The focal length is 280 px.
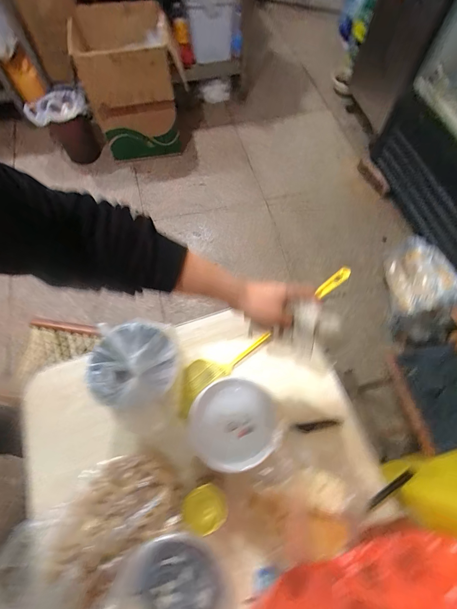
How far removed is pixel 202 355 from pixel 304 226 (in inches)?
41.91

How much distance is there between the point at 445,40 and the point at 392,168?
47.7cm

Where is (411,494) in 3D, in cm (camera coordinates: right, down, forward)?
(30.7, 31.9, 45.0)

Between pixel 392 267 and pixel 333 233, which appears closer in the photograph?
pixel 392 267

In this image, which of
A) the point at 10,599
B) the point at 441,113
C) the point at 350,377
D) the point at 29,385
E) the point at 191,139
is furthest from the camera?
the point at 191,139

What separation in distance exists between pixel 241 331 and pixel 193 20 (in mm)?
1797

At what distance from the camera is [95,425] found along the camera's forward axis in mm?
529

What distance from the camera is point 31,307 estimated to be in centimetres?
119.5

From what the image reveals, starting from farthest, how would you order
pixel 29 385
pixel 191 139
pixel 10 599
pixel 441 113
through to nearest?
pixel 191 139 > pixel 441 113 > pixel 29 385 > pixel 10 599

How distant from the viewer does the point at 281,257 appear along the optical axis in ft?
4.436

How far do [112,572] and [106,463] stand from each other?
0.483 ft

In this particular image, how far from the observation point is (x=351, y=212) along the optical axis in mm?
1410

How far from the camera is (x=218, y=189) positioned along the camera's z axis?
58.87 inches

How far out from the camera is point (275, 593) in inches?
13.24

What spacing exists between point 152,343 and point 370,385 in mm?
882

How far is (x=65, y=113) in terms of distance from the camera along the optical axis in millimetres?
1392

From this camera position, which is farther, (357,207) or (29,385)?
(357,207)

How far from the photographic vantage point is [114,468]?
46.6 cm

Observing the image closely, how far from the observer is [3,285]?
1.197m

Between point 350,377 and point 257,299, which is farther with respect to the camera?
point 350,377

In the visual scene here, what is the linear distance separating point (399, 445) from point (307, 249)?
34.60 inches

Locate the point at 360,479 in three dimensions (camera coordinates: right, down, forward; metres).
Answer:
(0.226, 0.301, 0.462)

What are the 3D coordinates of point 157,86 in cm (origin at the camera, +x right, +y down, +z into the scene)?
(-28.4, -87.4, 118.5)
